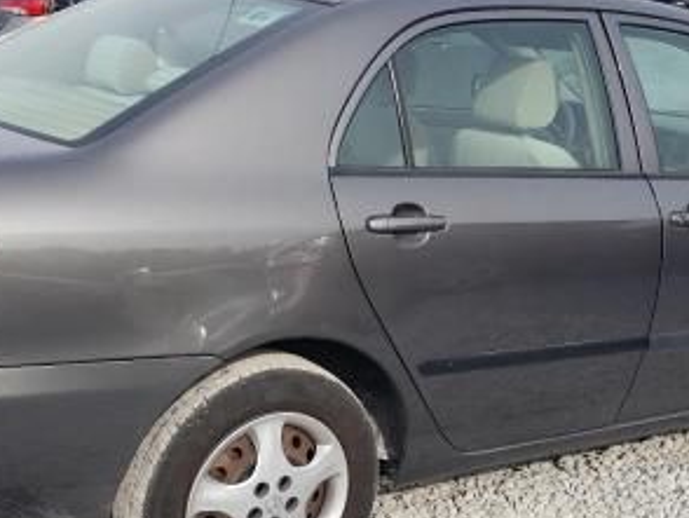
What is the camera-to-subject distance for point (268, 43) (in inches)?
129

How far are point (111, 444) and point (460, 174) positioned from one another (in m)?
1.18

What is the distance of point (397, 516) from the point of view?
3858mm

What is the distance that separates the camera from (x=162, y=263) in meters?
2.88

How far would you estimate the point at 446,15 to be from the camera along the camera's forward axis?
355cm

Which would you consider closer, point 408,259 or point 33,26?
point 408,259

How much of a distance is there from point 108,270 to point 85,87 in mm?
787

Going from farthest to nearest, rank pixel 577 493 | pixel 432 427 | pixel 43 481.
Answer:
pixel 577 493, pixel 432 427, pixel 43 481

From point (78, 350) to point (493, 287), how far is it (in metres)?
1.15

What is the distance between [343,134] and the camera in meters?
3.23

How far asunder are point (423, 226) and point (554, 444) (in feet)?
2.95

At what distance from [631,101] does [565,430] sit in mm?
1000

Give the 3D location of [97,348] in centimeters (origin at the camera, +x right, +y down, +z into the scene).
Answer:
(-55, 20, 282)

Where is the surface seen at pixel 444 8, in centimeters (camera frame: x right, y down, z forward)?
(28, -69, 355)

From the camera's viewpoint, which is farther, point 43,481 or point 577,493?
point 577,493

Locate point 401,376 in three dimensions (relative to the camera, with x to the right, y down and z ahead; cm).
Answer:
(15, 31, 330)

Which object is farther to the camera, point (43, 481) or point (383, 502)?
point (383, 502)

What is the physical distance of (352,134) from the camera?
3.25 m

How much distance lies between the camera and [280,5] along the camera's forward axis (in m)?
3.54

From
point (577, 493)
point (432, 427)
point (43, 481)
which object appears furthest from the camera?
point (577, 493)

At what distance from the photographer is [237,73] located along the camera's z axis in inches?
124

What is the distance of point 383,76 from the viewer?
11.0 feet

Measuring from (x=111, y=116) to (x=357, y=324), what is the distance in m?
0.79
